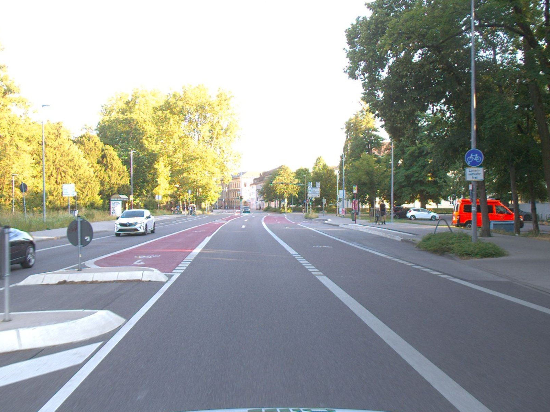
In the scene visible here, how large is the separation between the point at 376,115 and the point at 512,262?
1316cm

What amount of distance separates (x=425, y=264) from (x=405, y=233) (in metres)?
13.7

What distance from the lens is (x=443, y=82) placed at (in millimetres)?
25025

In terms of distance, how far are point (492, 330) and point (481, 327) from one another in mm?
210

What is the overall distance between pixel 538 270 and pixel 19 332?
41.6 ft

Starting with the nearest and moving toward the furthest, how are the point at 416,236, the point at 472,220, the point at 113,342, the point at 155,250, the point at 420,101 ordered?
the point at 113,342
the point at 155,250
the point at 420,101
the point at 416,236
the point at 472,220

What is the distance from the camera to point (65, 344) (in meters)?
6.00

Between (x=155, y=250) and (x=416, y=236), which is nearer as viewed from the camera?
(x=155, y=250)

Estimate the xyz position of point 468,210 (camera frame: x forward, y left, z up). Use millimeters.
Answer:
(40446, -13980, -320)

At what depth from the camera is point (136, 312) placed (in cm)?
794

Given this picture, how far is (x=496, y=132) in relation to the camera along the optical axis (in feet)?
80.2

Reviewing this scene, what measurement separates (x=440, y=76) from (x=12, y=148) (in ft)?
137

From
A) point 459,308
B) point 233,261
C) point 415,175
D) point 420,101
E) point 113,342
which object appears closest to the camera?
point 113,342

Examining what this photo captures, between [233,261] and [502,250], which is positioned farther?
[502,250]

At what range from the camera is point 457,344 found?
6374mm

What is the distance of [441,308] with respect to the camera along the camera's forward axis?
8882 millimetres

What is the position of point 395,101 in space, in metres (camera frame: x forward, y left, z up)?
(27.68, -5.95, 4.97)

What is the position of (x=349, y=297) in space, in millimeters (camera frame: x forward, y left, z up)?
(9697, -1285, -1520)

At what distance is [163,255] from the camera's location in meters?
17.6

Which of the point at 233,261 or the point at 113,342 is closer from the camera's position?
the point at 113,342

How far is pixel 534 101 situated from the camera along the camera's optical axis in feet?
92.6

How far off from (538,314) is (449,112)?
978 inches

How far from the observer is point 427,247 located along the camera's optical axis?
22.1 m
